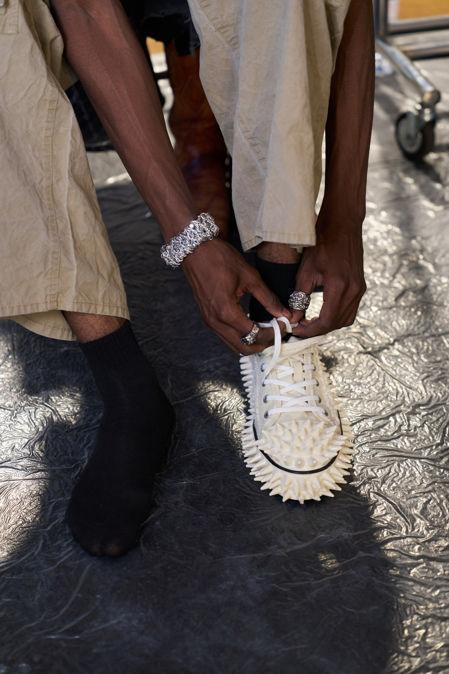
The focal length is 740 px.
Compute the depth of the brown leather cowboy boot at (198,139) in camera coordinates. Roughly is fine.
Depth: 1248 mm.
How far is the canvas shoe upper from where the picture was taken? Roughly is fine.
I'd say 804 mm.
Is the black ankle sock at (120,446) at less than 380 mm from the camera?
Nope
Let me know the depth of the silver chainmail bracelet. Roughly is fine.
About 794 mm from the camera.
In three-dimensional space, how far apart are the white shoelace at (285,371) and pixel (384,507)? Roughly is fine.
Around 181 mm.
